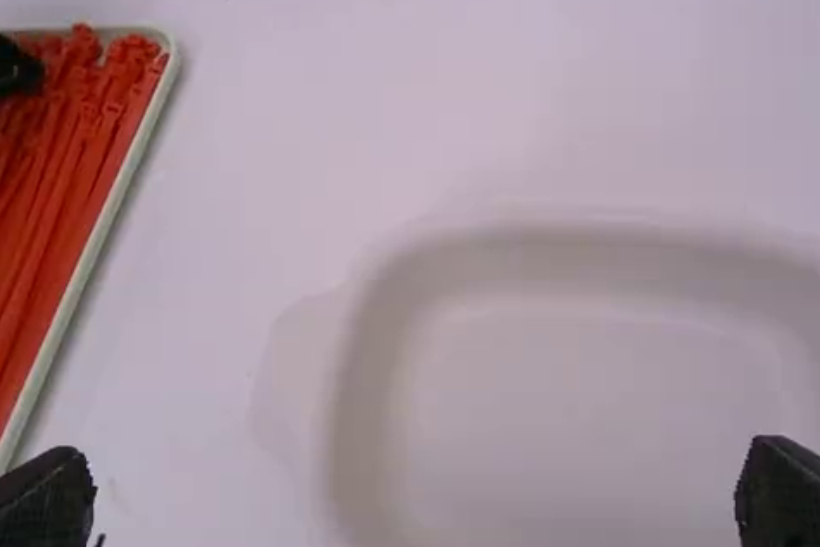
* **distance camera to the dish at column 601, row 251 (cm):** 26
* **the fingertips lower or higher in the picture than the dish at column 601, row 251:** lower
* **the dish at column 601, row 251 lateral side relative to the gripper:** right
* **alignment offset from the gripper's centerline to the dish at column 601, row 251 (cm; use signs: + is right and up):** (7, -5)
